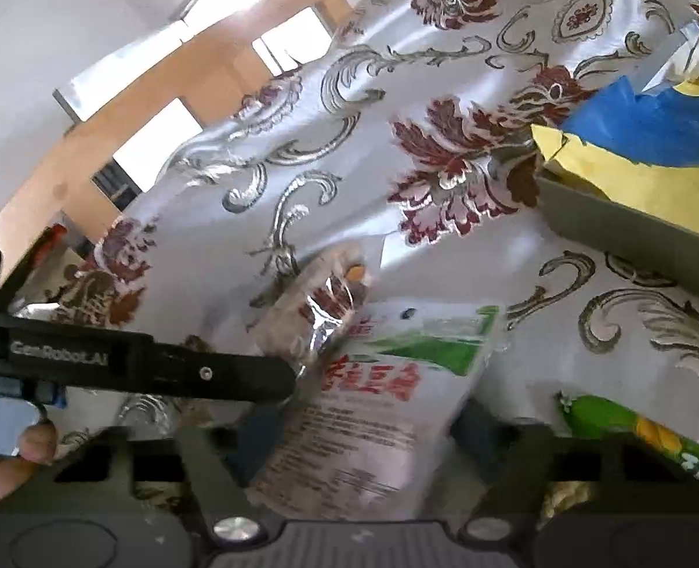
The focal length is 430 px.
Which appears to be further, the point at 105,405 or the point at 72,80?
the point at 72,80

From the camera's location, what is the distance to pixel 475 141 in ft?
0.894

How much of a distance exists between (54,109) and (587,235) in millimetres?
2355

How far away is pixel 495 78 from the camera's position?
1.019 ft

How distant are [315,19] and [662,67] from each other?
0.507m

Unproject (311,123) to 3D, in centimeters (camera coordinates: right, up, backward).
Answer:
(-2.8, 11.7, -29.9)

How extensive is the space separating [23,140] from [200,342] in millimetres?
2172

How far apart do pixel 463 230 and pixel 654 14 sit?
0.286 metres

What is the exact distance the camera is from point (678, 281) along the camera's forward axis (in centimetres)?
13.5

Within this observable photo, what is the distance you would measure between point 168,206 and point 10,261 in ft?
0.814

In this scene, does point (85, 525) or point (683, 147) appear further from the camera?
point (683, 147)

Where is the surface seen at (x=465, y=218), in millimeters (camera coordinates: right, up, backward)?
(63, 36, -228)

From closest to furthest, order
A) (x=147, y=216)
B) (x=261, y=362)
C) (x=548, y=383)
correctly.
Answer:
(x=548, y=383) < (x=261, y=362) < (x=147, y=216)

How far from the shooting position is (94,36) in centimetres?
170.9

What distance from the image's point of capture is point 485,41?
0.352 m

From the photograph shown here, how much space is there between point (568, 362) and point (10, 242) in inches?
19.44

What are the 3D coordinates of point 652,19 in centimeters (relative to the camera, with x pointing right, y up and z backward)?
(25.5, 23.1, -24.7)

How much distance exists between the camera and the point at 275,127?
0.975ft

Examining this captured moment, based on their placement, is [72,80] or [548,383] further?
[72,80]

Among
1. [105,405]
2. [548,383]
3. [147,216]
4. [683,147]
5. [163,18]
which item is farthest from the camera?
[163,18]

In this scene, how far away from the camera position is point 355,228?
23.6cm

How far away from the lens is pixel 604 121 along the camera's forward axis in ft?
0.640

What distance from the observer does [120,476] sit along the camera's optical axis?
63mm
